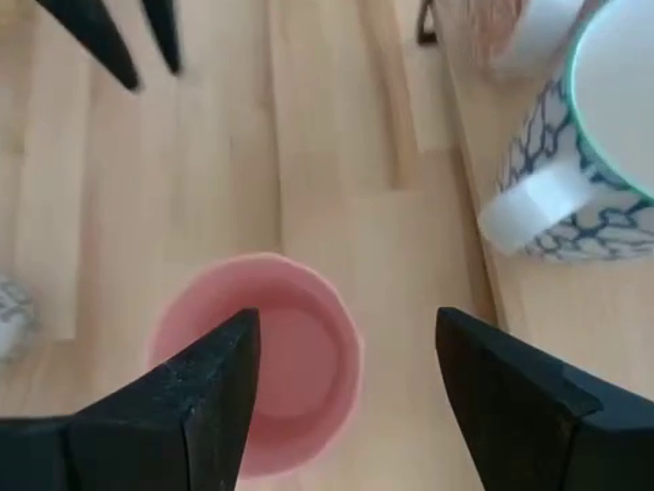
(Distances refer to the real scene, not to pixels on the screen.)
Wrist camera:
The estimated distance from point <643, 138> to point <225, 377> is 13.9 cm.
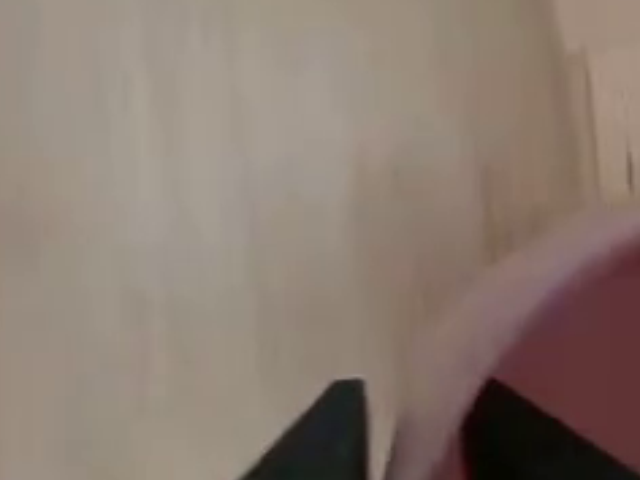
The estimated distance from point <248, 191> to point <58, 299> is 4.3 cm.
